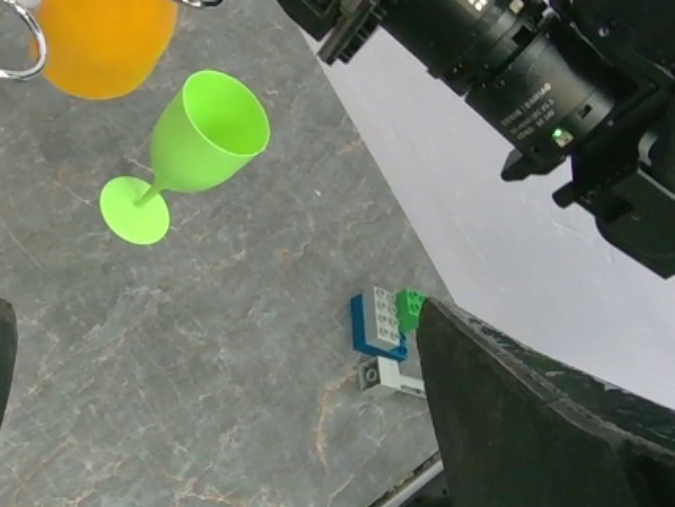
i need the depth for the spot at column 531, row 185
A rough figure will do. Tell me briefly.
88 centimetres.
Find the distance between the spot at column 373, row 13 and the camera. A rough figure will do. Tell me briefly.
Estimated at 30 centimetres.
Camera-to-spot at column 531, row 59 range? A rough figure will do. Tell me briefly.
About 31 centimetres.
How far is the spot at column 232, row 44 from where the picture was taken? A rough figure will do. Tell me briefly.
The depth is 86 centimetres.
Does the gap between the lens and the spot at column 474, row 485 exceed 30 centimetres? (Y/N)
N
Tell me how far into the scene the spot at column 631, row 498 sits, measured from the camera. A rough figure will do. Tell me briefly.
That's 8 centimetres.
How much distance lies between the spot at column 232, row 44 and the spot at column 474, row 485, point to point? A rough figure will do. Tell me briefly.
Approximately 82 centimetres.
How far do you reckon the spot at column 356, row 225 is from the spot at column 531, row 59? A rough figure will do. Tell me briefly.
Around 56 centimetres, point to point.
